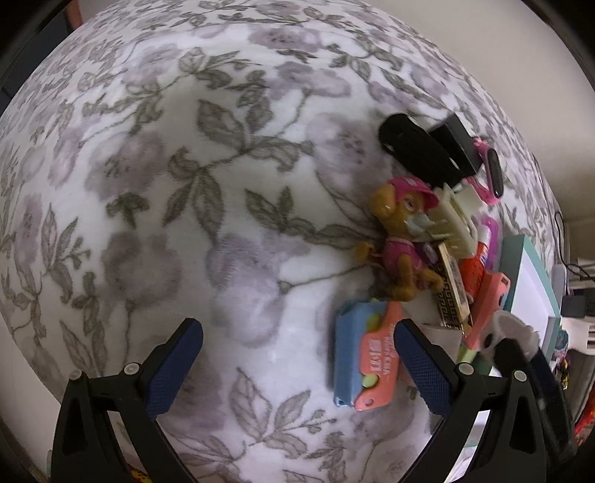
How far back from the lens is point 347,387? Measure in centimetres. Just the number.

15.3

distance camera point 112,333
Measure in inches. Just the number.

5.4

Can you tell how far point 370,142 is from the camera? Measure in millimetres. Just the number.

204

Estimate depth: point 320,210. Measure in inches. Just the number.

7.3

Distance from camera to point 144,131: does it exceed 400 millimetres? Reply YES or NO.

NO

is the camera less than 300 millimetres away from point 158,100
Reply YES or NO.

YES

